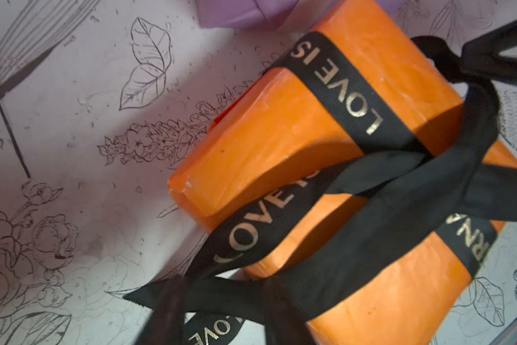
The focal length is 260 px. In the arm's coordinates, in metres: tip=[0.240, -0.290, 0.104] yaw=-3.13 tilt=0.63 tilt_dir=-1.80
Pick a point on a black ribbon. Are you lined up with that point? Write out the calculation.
Black ribbon: at (390, 173)
Going straight down, the gripper lands at: (222, 280)
Gap right in the picture ≈ 0.070 m
Gap up in the picture ≈ 0.040 m
Picture right, in the arm's axes = (cos(yaw), sin(yaw)) = (cos(-3.13), sin(-3.13)) = (-1.000, -0.012)
Picture up, in the arm's axes = (-sin(yaw), cos(yaw)) = (0.012, -1.000)
Move = gap right × picture right + gap up × picture up = 0.070 × (-1.000, -0.012) + 0.040 × (0.012, -1.000) = (-0.070, -0.041) m
Target = tip + move = (0.240, -0.290) + (-0.070, -0.041) = (0.170, -0.331) m
Distance to move = √((-0.070)² + (-0.041)²) = 0.081 m
Lined up (within 0.02 m)? 0.081 ≥ 0.02, so no
